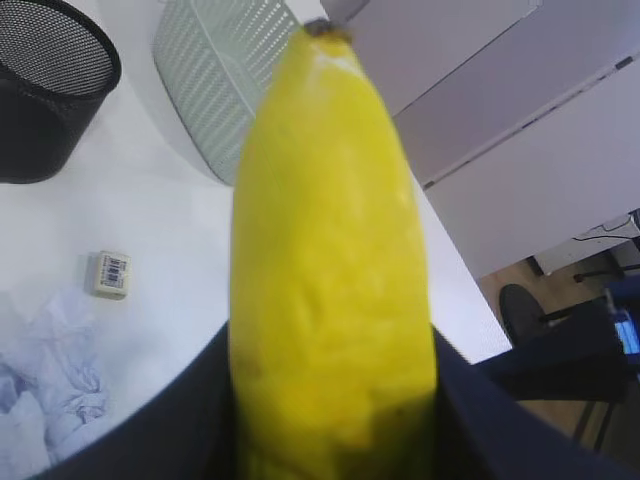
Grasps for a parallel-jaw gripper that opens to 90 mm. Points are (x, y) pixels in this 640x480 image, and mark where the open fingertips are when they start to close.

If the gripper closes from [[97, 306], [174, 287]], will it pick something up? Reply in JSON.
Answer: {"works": false, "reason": "slips"}

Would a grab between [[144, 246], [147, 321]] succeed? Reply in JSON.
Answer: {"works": false, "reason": "misses"}

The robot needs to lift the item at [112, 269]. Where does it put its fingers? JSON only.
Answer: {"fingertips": [[74, 271], [139, 283]]}

